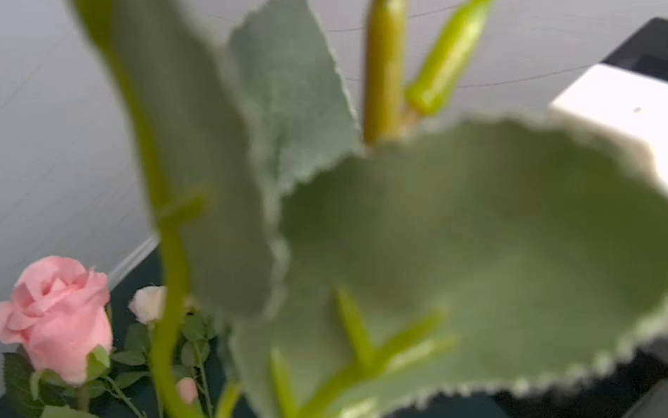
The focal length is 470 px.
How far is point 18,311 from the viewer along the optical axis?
25.0cm

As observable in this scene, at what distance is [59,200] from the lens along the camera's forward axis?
0.722m

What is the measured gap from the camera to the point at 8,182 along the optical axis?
0.651 m

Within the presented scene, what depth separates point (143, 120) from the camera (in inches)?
2.81

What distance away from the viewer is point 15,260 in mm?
688

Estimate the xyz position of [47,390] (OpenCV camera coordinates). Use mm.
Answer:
(-148, 87, 261)

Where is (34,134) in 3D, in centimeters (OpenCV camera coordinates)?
(-41.1, -9.9, 66.6)

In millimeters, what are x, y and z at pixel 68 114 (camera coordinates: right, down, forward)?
(-385, -132, 703)

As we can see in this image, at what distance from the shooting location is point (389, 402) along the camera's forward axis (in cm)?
7.4

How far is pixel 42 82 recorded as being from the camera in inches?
25.94

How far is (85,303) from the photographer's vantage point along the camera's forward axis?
0.256 meters

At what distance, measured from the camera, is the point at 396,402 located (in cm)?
7.4
